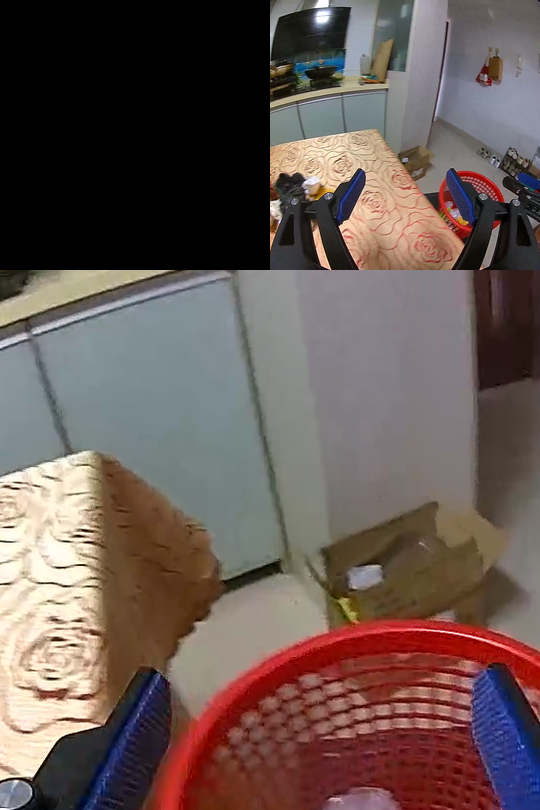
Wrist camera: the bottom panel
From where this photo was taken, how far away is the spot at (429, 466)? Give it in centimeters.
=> 107.6 centimeters
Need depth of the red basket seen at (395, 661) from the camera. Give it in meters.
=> 0.316 meters
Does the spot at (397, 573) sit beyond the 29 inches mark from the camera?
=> yep
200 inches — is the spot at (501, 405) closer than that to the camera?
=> yep
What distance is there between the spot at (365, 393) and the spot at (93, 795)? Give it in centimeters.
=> 92.9 centimeters
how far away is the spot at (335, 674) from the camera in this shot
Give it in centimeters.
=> 31.7 centimeters
